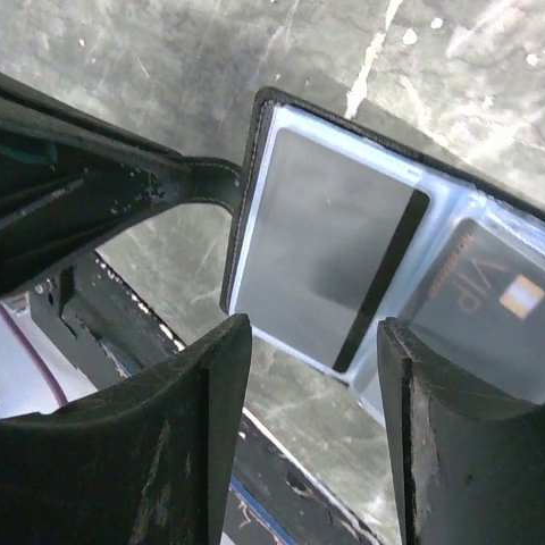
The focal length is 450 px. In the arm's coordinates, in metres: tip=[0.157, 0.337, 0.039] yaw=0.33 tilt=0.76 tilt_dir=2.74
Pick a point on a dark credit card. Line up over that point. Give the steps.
Dark credit card: at (505, 317)
Where the gripper would land: (349, 301)
Gap right in the picture ~ 0.053 m
Gap up in the picture ~ 0.008 m (as if seen from straight overhead; perspective puts the point's pixel below the landing spot)
Picture right, in the arm's axes = (cos(yaw), sin(yaw)) = (cos(0.33), sin(0.33)) = (0.946, 0.324)
Picture up, in the arm's axes = (-sin(yaw), cos(yaw)) = (-0.324, 0.946)
Move = gap right * picture right + gap up * picture up = 0.053 * (0.946, 0.324) + 0.008 * (-0.324, 0.946) = (0.048, 0.025) m
Goal = tip + move = (0.157, 0.337) + (0.048, 0.025) = (0.205, 0.362) m
Length of the move = sqrt(0.048**2 + 0.025**2) = 0.054 m
Already lined up (within 0.02 m)? 0.054 >= 0.02, so no
